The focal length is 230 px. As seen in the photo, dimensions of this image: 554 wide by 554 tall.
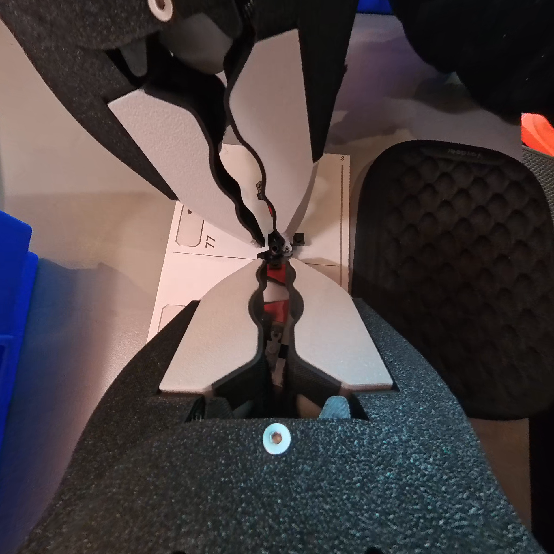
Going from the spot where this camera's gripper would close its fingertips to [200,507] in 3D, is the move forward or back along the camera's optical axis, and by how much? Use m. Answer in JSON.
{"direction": "back", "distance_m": 0.103}

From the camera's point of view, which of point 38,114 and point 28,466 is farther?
point 38,114

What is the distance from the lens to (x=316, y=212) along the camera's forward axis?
170 millimetres

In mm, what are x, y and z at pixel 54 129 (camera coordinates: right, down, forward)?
(-175, -116, 183)

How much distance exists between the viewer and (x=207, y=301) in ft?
0.310

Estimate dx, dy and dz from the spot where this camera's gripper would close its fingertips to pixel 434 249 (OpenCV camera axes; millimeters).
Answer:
(100, -9, 3)

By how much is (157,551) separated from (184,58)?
0.437 ft

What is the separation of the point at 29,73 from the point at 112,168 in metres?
0.123

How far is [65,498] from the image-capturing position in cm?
4.5

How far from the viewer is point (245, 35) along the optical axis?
2.89 inches

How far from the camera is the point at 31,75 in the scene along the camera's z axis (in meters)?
0.195

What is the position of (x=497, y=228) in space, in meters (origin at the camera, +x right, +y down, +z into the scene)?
(0.143, -0.032, 0.151)

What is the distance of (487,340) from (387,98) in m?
0.202

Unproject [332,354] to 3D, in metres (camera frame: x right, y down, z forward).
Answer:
(0.017, 0.024, 0.072)

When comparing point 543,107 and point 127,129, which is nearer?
point 127,129

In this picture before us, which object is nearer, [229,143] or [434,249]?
[434,249]

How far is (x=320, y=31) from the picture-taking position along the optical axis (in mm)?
66

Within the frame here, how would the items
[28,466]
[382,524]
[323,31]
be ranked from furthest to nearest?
[28,466] > [323,31] > [382,524]

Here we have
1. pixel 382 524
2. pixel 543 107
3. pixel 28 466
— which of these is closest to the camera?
pixel 382 524

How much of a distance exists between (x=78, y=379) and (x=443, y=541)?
0.181m

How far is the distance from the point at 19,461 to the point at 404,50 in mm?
414

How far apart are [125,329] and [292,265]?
0.116 m

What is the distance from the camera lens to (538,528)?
12.7 centimetres

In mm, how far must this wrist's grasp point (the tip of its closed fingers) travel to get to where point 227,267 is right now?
37

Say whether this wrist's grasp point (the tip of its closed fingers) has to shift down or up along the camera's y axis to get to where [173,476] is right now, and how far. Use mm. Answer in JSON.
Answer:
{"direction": "down", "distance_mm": 47}

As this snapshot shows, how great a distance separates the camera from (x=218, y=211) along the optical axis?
0.372 ft

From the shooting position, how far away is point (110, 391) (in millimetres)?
63
